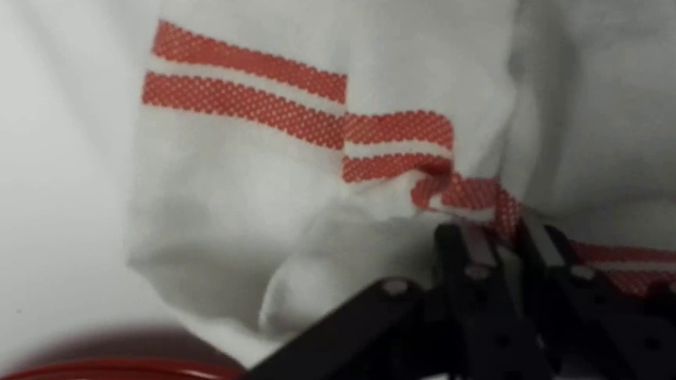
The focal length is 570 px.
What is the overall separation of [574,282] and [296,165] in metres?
0.080

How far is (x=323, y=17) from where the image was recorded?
0.489ft

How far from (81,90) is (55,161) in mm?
29

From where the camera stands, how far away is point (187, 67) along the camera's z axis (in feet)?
0.515

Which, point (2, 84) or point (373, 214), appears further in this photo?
point (2, 84)

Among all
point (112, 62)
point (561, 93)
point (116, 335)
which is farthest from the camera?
point (116, 335)

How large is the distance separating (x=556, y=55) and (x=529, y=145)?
2.5 cm

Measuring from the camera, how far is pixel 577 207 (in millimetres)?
159

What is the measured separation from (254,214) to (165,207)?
2.6cm

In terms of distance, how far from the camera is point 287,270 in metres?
0.164

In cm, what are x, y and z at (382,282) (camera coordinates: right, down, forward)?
(1.0, 2.0, 12.1)

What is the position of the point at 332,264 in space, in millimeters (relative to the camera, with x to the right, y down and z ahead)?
(-1, 21, 161)

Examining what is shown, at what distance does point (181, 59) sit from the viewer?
0.156 m

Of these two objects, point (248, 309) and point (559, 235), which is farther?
point (248, 309)

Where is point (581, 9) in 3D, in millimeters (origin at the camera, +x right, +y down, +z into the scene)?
(62, -46, 140)

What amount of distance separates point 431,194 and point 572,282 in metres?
0.045

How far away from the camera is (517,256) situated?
0.154 metres

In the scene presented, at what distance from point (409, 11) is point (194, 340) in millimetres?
149

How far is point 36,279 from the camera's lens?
22.0cm

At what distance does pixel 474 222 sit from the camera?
15.6 cm

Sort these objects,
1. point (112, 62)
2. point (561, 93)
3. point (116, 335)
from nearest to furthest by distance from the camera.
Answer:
point (561, 93)
point (112, 62)
point (116, 335)

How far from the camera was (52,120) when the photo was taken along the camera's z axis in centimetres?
18.7

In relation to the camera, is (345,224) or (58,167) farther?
(58,167)
